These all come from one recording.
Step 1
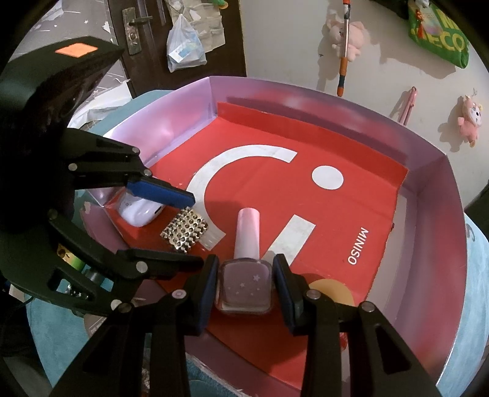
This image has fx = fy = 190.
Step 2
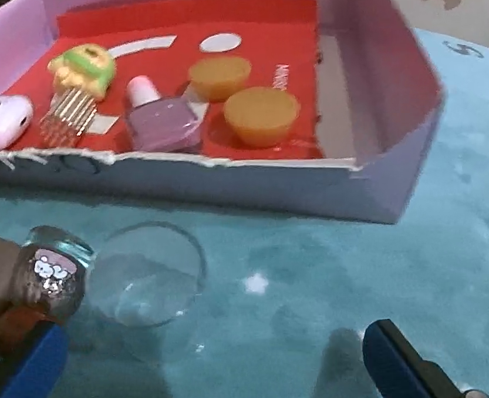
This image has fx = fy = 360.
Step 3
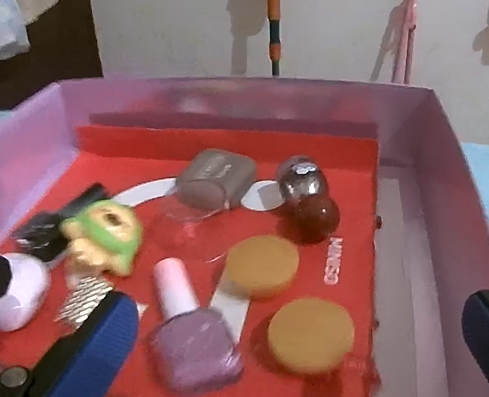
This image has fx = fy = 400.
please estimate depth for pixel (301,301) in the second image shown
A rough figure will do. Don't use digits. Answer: five inches
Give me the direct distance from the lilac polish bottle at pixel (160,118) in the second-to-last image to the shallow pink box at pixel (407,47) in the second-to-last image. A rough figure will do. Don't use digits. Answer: five inches
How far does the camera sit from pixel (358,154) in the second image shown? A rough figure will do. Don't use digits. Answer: seven inches
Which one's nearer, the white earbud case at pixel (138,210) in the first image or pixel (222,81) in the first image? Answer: the white earbud case at pixel (138,210) in the first image
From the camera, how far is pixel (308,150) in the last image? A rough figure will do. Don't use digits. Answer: eleven inches
